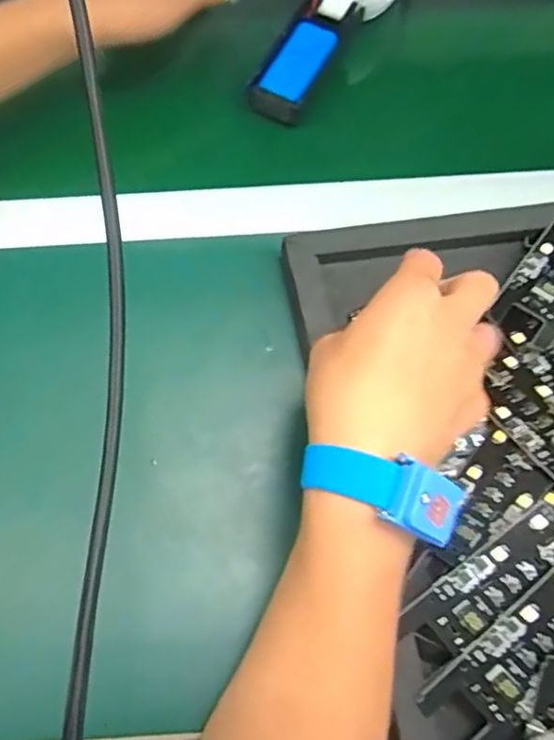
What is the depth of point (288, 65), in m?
0.451
